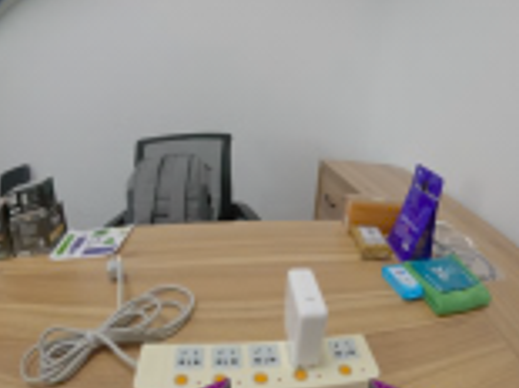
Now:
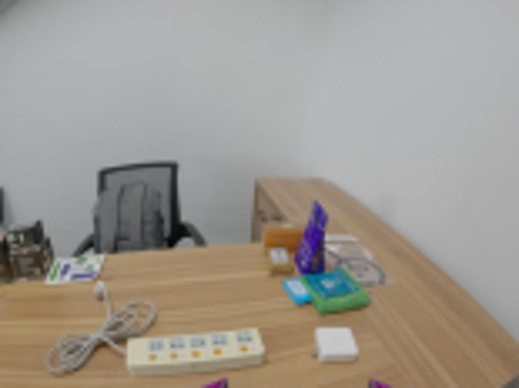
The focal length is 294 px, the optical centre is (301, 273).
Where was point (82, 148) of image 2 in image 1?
[119, 124]
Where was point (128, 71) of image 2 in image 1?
[173, 43]
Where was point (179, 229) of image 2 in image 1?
[231, 208]
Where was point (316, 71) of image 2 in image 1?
[380, 51]
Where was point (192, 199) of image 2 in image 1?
[245, 183]
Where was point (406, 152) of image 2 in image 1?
[494, 131]
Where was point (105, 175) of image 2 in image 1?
[144, 145]
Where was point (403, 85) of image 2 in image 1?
[483, 60]
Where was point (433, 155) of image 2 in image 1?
out of view
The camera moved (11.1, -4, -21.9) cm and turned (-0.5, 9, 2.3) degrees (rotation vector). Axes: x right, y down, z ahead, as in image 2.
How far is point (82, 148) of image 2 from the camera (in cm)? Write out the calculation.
Same point in image 1: (119, 124)
Lens distortion: too large to triangulate
Depth by eye ≈ 128.9 cm
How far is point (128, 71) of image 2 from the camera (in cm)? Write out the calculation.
Same point in image 1: (173, 43)
Lens distortion: too large to triangulate
Depth by eye ≈ 116.1 cm
